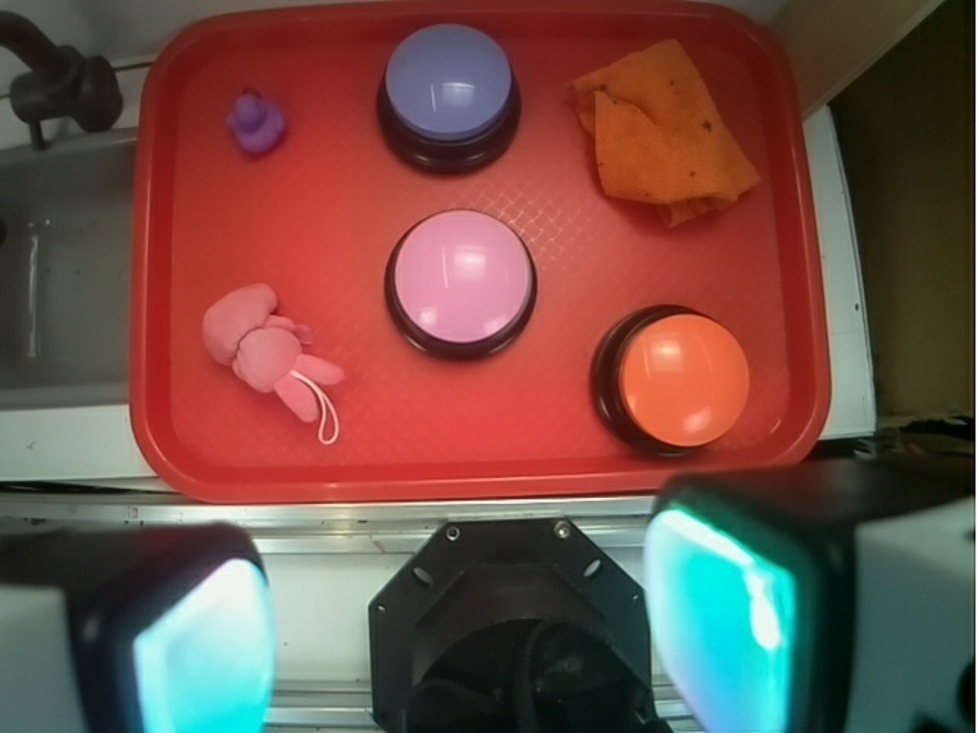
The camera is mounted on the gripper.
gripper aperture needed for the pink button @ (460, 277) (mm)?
76
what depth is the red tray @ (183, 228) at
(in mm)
294
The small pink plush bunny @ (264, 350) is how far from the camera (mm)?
255
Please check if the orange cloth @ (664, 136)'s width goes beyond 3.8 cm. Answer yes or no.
Yes
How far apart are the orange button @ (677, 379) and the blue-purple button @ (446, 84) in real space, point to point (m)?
0.202
